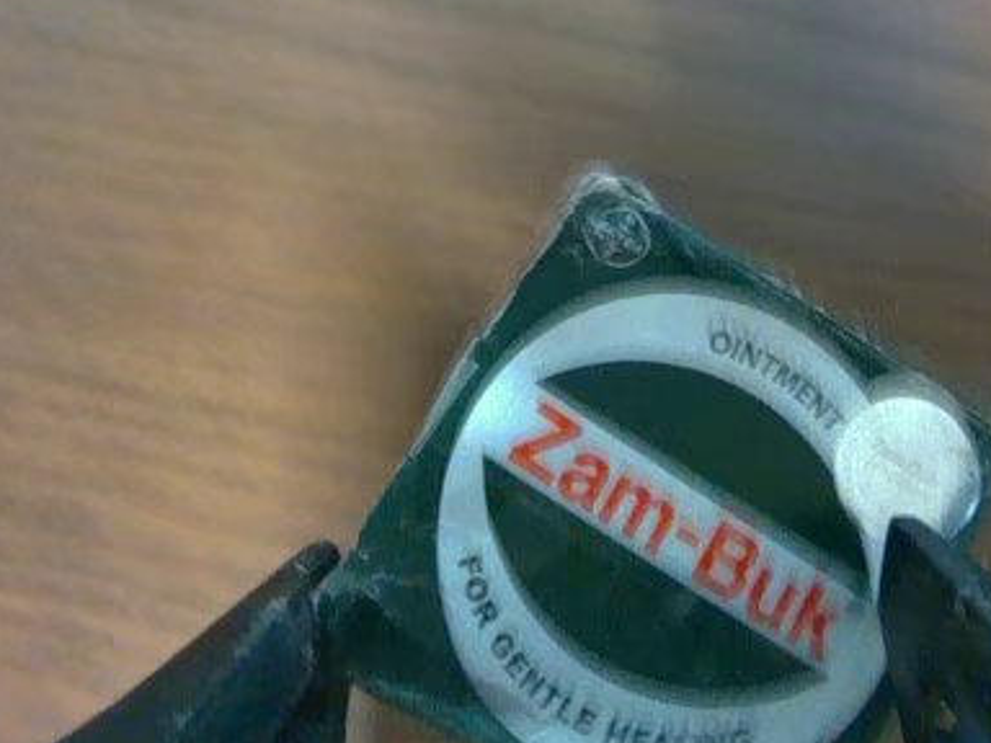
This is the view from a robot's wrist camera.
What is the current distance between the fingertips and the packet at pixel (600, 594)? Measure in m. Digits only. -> 0.010
